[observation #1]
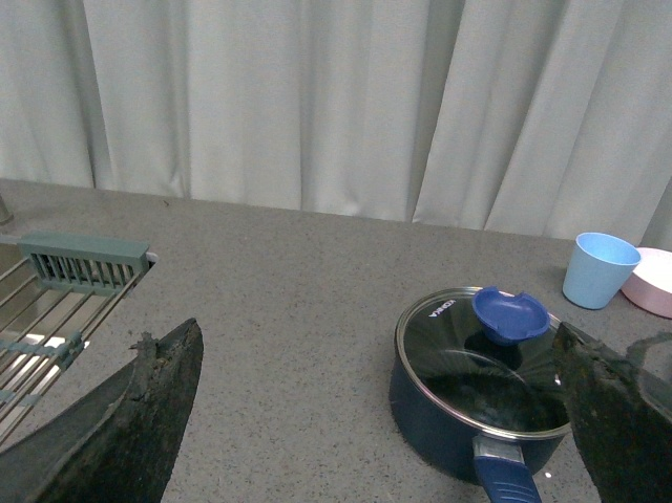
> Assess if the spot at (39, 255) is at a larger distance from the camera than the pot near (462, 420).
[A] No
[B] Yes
B
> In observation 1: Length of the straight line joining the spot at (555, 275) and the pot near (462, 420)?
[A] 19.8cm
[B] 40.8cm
B
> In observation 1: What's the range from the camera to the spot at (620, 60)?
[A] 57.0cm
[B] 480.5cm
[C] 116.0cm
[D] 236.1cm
A
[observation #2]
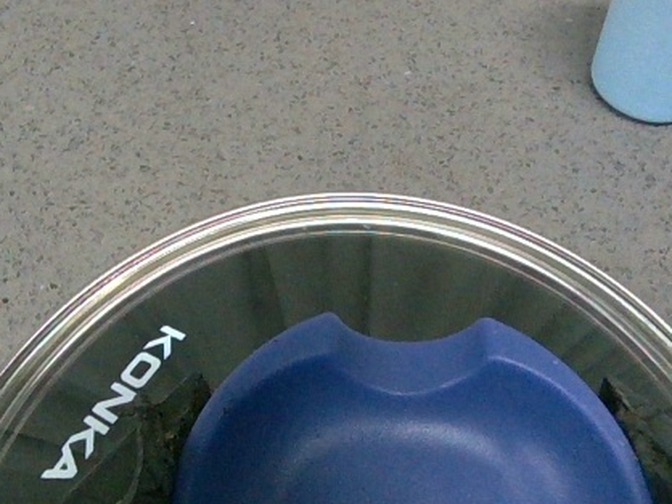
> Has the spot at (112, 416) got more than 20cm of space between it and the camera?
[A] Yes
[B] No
B
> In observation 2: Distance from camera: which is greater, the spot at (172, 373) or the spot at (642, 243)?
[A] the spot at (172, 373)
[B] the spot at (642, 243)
B
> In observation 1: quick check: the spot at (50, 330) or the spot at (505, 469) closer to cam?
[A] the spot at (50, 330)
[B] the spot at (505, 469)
B
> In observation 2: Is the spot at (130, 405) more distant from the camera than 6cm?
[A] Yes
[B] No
A
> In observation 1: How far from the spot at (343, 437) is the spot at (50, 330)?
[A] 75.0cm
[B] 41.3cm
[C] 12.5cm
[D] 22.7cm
B
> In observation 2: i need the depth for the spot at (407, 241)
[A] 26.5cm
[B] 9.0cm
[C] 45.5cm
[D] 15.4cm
D
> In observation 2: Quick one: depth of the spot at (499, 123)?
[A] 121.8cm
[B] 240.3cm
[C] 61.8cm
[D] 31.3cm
D
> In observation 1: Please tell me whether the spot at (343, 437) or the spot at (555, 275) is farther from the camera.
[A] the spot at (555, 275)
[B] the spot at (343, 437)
A
